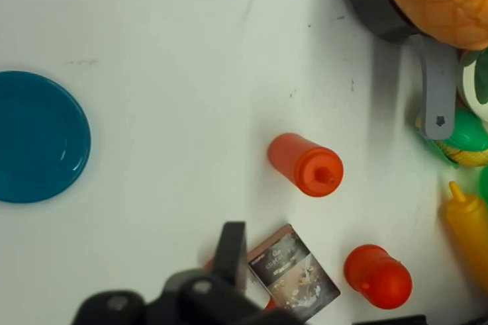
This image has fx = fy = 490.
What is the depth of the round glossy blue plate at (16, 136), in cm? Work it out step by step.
Real span ≈ 9.8 cm
Edges: (17, 71), (17, 202)
Apparent span = 202 − 71 = 131 px
Distance = focal length × real span / apparent span = 490 × 9.8 / 131 = 36.7 cm
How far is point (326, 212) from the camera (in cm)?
43.0
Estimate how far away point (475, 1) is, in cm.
28.5
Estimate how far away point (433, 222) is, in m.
0.453
